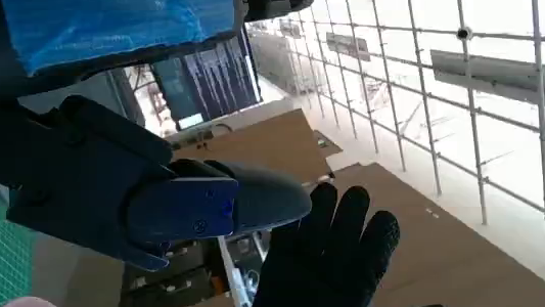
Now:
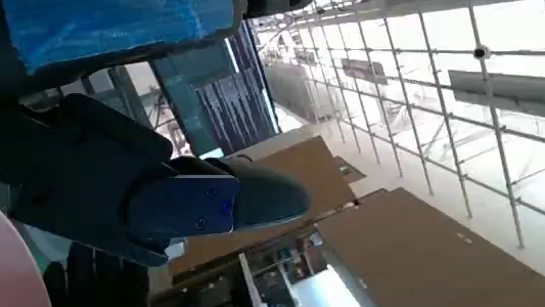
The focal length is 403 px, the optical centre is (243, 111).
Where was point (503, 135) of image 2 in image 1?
[478, 116]
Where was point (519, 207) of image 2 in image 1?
[486, 186]
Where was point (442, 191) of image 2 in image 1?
[414, 168]
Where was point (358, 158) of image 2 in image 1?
[336, 132]
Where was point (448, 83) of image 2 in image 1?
[429, 62]
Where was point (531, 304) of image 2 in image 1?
[488, 276]
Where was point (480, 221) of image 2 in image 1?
[448, 198]
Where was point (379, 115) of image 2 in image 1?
[360, 91]
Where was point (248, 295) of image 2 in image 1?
[222, 260]
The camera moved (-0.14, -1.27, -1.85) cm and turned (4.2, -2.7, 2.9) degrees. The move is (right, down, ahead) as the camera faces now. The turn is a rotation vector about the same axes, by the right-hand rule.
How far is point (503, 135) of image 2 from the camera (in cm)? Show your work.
In image 1: (478, 116)
Lens distortion: small
Without the rotation = (478, 116) rotated by (-4.2, 2.7, -2.9) degrees = (506, 133)
Disparity in x = 506 - 503 = 3 px, too small to triangulate
Estimated depth: about 285.0 cm
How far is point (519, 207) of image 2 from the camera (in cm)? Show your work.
In image 1: (486, 186)
Lens distortion: small
Without the rotation = (486, 186) rotated by (-4.2, 2.7, -2.9) degrees = (521, 206)
Disparity in x = 521 - 519 = 2 px, too small to triangulate
Estimated depth: about 290.1 cm
